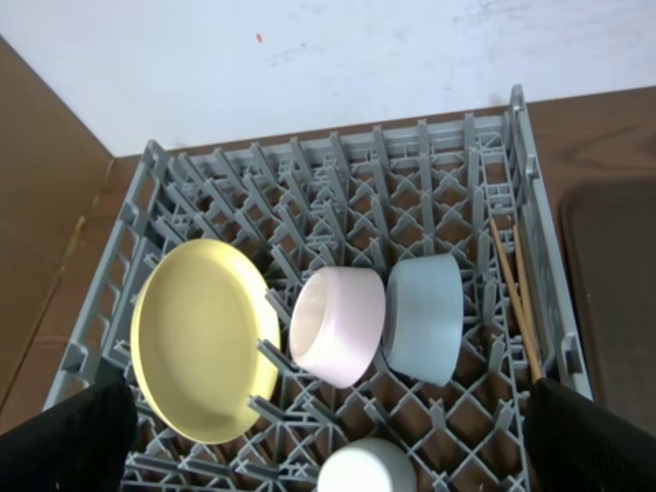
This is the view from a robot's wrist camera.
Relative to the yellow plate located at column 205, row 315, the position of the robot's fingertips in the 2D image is lower.
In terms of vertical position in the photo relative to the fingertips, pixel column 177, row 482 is further down.
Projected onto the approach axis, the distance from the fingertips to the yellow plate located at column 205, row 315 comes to 28 cm.
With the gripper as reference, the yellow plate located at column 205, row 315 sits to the left.
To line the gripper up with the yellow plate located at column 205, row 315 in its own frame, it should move 11 cm left and 17 cm down.
